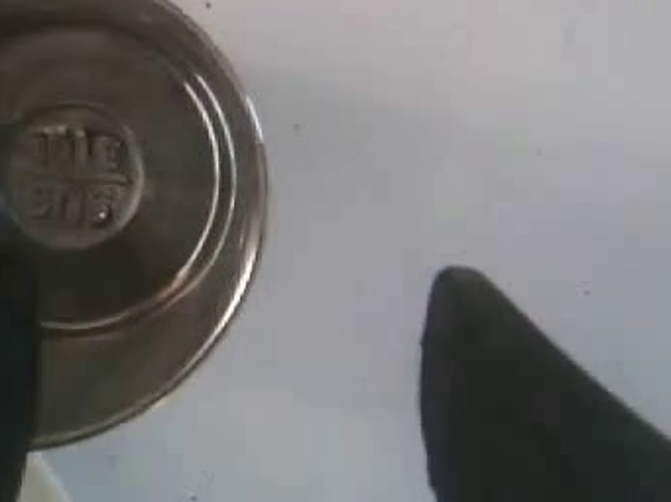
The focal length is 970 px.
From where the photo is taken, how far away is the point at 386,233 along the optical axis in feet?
0.82

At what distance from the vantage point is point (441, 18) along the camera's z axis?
0.825 feet

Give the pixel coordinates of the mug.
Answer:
(18, 191)

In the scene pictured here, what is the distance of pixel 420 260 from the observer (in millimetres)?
251

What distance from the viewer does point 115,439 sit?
24.1 cm

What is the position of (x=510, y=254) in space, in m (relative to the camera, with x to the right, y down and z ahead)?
(0.044, 0.001, 0.254)

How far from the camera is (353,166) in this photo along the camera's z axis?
248mm

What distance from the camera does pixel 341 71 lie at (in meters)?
0.25

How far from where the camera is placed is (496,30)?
0.25 m

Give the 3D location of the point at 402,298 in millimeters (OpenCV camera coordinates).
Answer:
(17, 12, 250)

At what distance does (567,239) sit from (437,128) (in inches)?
1.70

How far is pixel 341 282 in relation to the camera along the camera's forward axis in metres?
0.25

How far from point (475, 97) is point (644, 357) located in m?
0.08

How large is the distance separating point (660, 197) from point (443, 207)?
56 millimetres

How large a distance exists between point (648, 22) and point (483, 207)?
0.07 m
